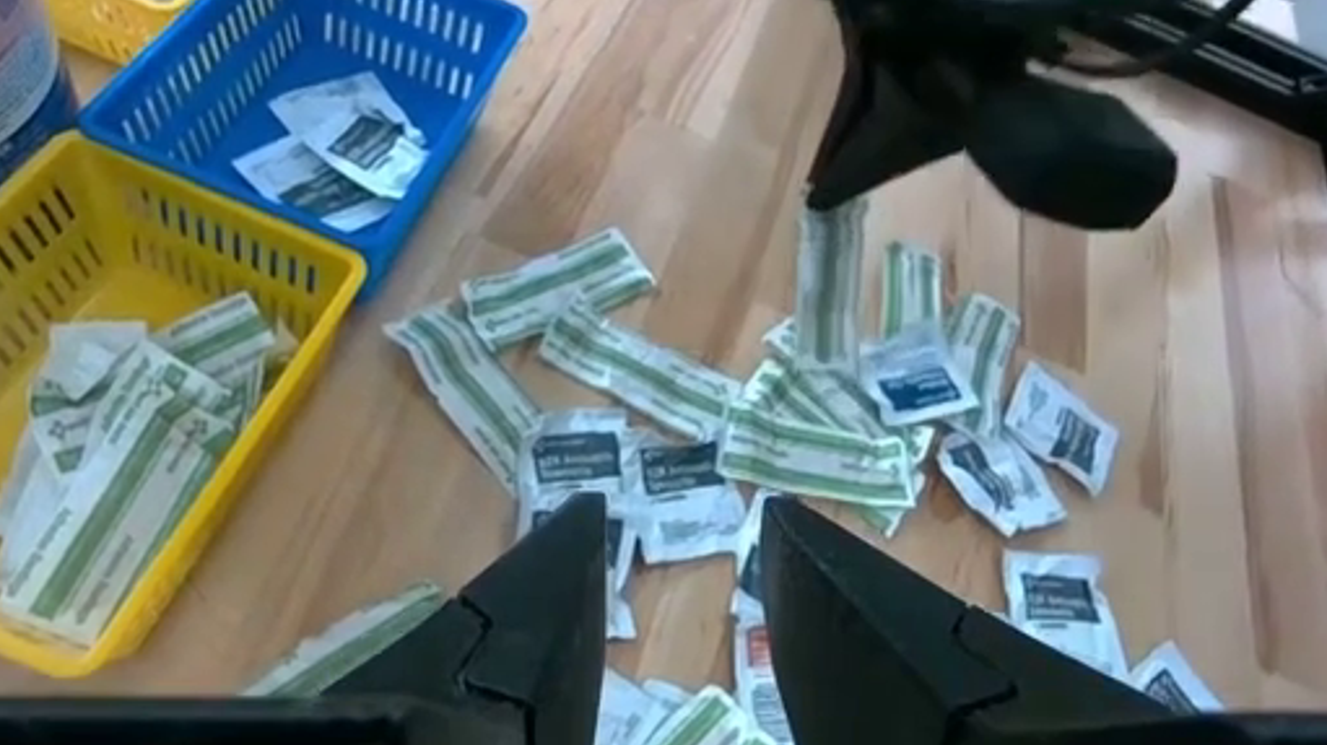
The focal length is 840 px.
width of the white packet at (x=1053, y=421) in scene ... 5.7 centimeters
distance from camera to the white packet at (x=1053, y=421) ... 40.1 centimeters
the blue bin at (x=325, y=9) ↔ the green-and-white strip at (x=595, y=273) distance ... 17.7 centimeters
